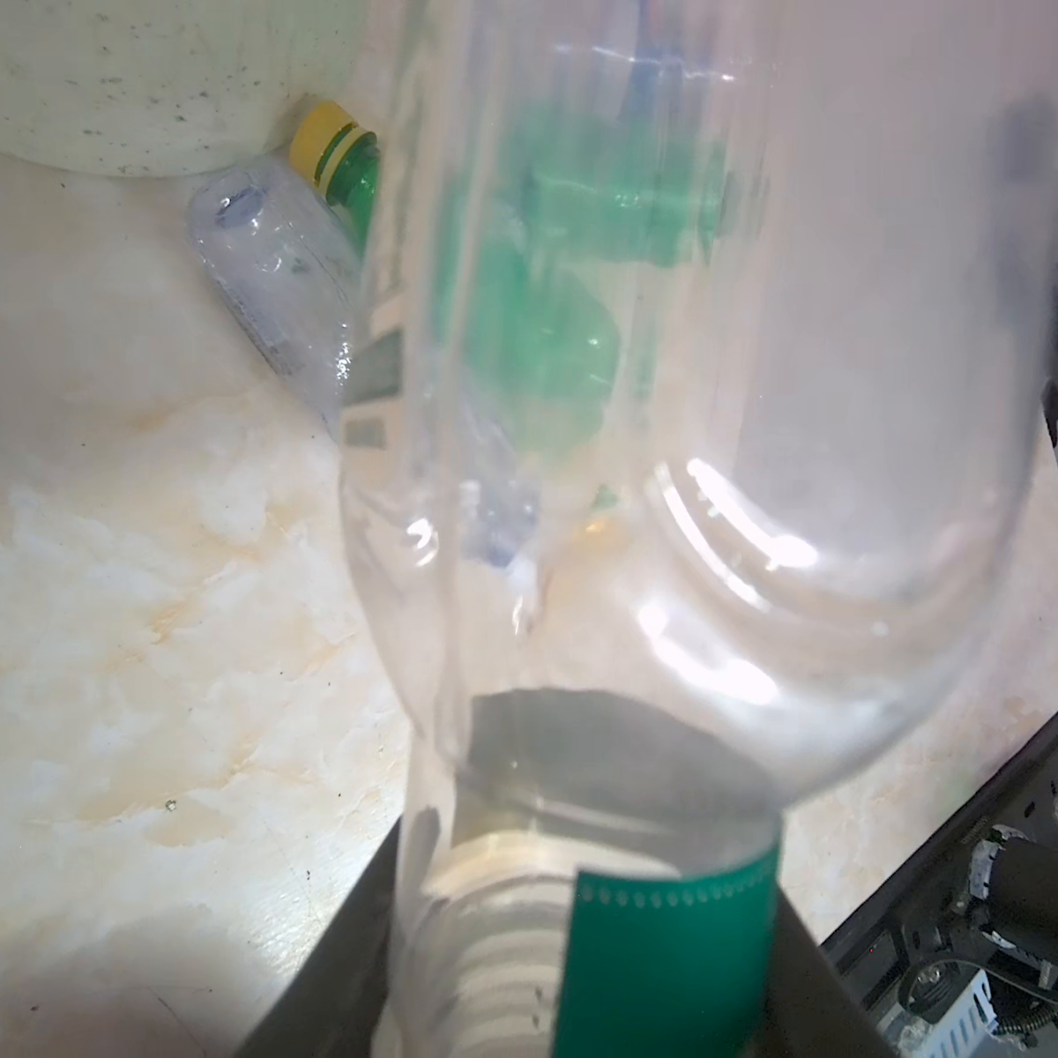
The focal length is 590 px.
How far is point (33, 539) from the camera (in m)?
0.210
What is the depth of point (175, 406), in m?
0.232
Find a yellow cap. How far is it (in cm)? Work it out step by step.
Pixel: (329, 130)
Endpoints: (301, 174), (345, 110)
Size in the image = √((345 − 301)² + (174 − 110)²) = 78 px
Real size ≈ 2.9 cm
Distance = focal length × real size ÷ size in the image = 590 × 2.9 ÷ 78 = 21.9 cm
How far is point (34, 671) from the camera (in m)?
0.207
